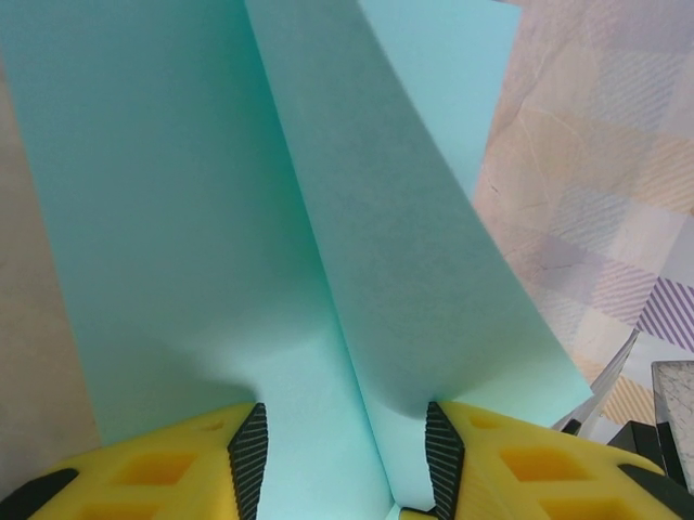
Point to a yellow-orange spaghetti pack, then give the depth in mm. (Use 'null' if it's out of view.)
null
